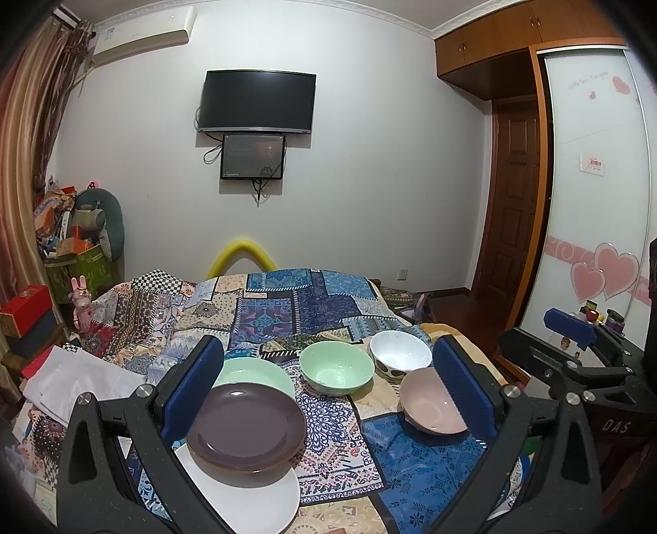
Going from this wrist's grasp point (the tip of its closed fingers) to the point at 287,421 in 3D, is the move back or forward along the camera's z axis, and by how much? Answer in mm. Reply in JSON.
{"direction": "forward", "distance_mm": 214}

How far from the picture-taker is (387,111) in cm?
159.7

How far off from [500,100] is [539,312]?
1.969m

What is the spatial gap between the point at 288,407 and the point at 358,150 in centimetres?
167.4

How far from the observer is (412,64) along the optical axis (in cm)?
150.0

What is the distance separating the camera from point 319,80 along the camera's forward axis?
1.401 meters

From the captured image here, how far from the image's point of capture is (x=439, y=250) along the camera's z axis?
2.142 metres

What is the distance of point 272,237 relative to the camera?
167.7 centimetres

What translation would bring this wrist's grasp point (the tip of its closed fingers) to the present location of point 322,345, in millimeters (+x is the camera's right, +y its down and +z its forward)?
(-13, 134, 382)

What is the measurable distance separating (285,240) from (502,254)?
1.863m

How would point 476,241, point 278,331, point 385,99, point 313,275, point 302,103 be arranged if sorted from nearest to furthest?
point 278,331, point 313,275, point 302,103, point 385,99, point 476,241

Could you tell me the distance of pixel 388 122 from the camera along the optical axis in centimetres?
163.0

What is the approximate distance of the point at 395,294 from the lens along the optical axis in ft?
5.808

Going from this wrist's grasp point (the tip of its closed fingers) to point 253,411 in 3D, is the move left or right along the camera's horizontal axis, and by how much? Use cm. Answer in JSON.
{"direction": "left", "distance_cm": 12.7}

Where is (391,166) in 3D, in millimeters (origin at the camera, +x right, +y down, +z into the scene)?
(471, -739, 1756)

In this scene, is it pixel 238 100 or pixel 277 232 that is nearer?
pixel 238 100

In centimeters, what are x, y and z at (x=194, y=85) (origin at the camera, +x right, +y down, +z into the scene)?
(-89.6, -119.2, 117.5)

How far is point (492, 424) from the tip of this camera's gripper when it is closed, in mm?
92

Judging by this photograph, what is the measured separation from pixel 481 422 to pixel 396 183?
1.926 meters

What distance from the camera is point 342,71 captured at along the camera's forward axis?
141.1cm

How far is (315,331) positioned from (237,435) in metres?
0.450

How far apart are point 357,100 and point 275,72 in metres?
0.613

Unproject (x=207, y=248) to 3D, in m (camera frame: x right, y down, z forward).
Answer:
(-0.818, -0.116, 1.565)

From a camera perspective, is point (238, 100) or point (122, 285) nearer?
point (122, 285)

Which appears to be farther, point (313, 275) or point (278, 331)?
point (313, 275)

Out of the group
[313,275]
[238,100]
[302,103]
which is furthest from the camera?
[302,103]

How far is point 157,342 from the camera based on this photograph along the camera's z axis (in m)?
0.725
